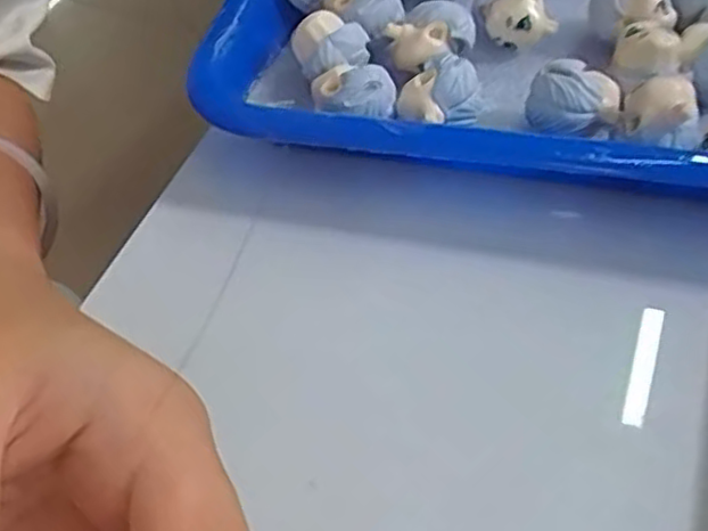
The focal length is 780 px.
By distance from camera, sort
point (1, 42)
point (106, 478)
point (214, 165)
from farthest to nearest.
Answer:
1. point (1, 42)
2. point (214, 165)
3. point (106, 478)

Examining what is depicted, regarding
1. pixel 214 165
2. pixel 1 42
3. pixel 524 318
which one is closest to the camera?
pixel 524 318

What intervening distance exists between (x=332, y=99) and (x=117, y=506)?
142 mm

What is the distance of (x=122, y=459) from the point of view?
0.441 ft

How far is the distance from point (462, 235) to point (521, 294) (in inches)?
1.17

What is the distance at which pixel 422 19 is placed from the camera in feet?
0.832

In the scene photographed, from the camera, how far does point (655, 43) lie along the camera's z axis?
0.246 m

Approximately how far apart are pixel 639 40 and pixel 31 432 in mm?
212

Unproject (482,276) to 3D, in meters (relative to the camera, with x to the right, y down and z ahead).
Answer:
(0.038, 0.003, 0.231)

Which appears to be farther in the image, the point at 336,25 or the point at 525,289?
the point at 336,25

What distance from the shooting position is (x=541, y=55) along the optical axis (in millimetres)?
276

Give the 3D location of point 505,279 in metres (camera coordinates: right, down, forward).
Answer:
(0.044, 0.004, 0.228)

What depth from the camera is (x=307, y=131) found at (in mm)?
239

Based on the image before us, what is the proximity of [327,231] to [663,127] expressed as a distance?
4.03 inches

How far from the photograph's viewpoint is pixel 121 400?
142 millimetres

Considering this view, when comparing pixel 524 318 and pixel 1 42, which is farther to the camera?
pixel 1 42

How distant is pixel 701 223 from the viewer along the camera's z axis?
0.236m

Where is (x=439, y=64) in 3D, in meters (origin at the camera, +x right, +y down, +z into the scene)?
(0.026, -0.061, 0.238)

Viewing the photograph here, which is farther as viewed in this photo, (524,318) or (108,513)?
(524,318)

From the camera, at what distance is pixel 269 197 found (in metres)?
0.245

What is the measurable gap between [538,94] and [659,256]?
2.40 inches

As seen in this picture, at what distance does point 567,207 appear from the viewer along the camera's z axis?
243 mm

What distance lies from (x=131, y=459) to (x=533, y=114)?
16.7 cm
